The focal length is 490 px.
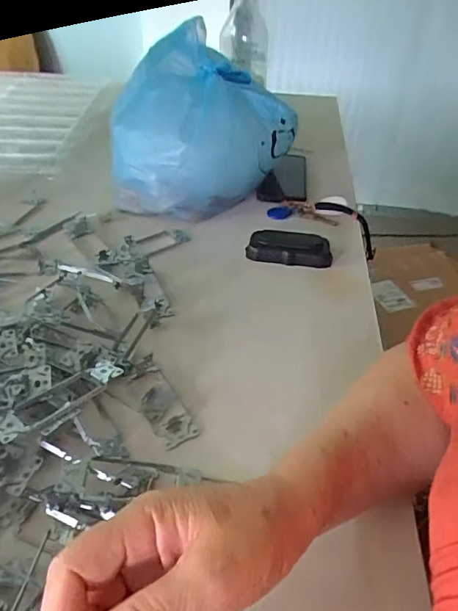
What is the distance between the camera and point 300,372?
51.4cm

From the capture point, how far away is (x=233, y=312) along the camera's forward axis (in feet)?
1.865

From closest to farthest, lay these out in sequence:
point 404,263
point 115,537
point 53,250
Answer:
point 115,537, point 53,250, point 404,263

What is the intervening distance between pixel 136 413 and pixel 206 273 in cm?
24.3

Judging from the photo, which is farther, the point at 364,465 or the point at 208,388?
the point at 208,388

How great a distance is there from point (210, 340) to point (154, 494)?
28.3cm

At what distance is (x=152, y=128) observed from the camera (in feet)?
2.233

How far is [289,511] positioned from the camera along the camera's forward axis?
26.3cm

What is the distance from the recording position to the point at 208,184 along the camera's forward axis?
2.259 ft

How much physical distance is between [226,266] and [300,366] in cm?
18.4

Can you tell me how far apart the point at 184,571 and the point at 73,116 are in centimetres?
80.5

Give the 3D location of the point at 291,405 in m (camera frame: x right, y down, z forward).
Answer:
(0.061, 0.099, 0.481)

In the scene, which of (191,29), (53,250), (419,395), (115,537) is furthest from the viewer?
(191,29)

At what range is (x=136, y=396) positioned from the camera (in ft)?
1.428

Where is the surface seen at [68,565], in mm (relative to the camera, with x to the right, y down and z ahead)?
(-72, 117, 219)

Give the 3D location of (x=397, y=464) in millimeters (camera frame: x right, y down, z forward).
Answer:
(119, 112, 343)

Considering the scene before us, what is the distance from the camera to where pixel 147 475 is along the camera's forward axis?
1.252 feet

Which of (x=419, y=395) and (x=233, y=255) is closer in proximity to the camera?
(x=419, y=395)

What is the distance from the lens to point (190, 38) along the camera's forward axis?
74.9 centimetres

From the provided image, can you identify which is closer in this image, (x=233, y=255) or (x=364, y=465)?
(x=364, y=465)

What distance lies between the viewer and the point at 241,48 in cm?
91.8

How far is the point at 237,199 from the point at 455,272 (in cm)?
72.2

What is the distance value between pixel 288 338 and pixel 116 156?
37.3 centimetres
